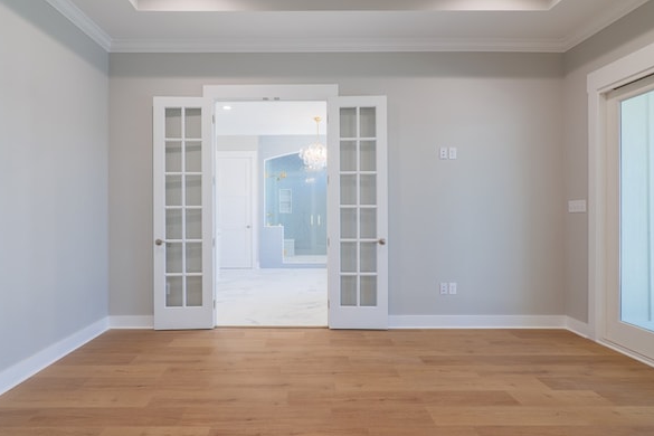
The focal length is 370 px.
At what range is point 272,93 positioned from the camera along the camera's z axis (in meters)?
3.63

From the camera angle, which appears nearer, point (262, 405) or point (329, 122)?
point (262, 405)

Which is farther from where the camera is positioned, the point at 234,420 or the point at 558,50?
the point at 558,50

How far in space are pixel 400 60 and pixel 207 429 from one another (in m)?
3.40

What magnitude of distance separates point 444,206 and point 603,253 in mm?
1363

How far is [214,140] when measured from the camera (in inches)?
145

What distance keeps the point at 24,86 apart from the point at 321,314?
3.25m

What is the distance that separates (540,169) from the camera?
3659 mm

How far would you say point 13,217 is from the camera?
2444mm

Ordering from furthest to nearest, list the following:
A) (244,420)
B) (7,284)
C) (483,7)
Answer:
(483,7) → (7,284) → (244,420)

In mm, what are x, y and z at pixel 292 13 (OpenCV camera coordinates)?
(-285, -1674, 3083)

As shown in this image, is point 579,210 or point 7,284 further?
point 579,210

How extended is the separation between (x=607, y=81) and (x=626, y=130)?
0.44m

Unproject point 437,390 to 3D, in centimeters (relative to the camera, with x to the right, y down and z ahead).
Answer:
(70, 109, 235)

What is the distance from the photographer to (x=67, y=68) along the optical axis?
9.92 ft

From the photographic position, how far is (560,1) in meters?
2.96

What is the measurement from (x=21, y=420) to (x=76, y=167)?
194 cm

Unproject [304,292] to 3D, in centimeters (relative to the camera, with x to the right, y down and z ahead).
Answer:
(-33, 109, 549)

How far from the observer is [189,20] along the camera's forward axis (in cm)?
319

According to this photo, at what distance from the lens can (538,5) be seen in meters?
3.08

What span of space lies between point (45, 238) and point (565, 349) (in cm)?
415

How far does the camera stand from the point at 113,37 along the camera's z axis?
11.5 ft

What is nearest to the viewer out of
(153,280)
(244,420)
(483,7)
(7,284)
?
(244,420)
